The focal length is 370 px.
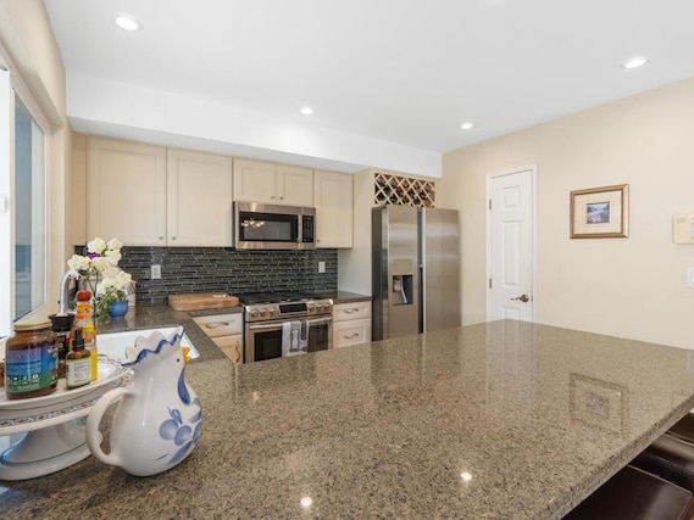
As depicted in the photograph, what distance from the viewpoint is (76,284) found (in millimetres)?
2281

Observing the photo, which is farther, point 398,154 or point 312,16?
point 398,154

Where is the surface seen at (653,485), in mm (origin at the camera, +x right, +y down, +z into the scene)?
(864, 636, 1026)

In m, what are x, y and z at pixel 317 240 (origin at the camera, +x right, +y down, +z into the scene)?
(-0.29, -0.19, 3.59)

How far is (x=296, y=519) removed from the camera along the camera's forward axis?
1.73 feet

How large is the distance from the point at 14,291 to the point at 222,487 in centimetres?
151

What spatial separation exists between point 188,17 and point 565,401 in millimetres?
2162

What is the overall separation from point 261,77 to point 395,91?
892 mm

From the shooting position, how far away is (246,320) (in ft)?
9.31

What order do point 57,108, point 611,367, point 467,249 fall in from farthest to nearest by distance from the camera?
point 467,249, point 57,108, point 611,367

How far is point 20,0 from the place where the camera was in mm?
1299

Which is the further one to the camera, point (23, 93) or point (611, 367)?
point (23, 93)

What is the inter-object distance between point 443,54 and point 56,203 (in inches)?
93.3

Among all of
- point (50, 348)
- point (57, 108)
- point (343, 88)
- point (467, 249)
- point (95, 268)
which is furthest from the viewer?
point (467, 249)

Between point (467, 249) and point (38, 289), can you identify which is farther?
point (467, 249)

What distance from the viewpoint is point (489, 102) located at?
266 centimetres

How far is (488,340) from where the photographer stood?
162 centimetres

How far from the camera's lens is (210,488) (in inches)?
23.2

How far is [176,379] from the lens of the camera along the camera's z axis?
637 millimetres

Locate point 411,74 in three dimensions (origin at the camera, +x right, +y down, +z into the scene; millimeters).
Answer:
(403, -1153, 2271)

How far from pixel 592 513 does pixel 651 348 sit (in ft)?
2.89

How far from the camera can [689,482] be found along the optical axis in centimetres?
111

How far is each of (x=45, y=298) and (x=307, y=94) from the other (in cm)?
203
